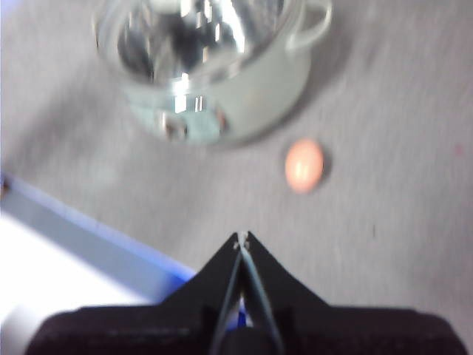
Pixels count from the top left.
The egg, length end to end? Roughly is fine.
6 centimeters.

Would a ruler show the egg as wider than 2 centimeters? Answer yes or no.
Yes.

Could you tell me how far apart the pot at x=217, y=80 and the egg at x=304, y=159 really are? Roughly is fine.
13 centimeters.

